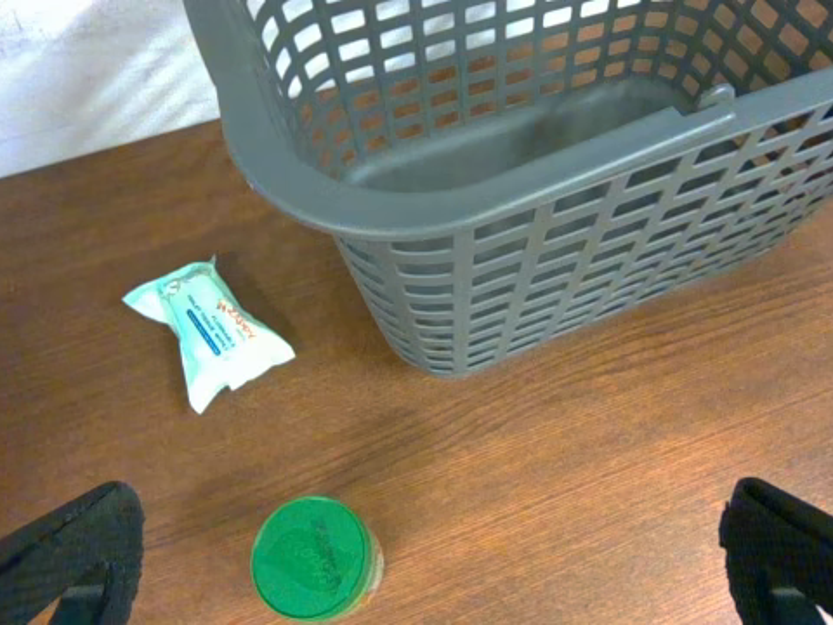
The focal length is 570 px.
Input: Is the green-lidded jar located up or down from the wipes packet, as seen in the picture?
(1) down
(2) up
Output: 1
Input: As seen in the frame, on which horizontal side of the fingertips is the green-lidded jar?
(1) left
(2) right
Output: 1
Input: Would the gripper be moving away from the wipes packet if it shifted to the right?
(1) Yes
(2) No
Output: 1
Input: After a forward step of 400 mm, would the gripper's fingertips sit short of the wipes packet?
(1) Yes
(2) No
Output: 2
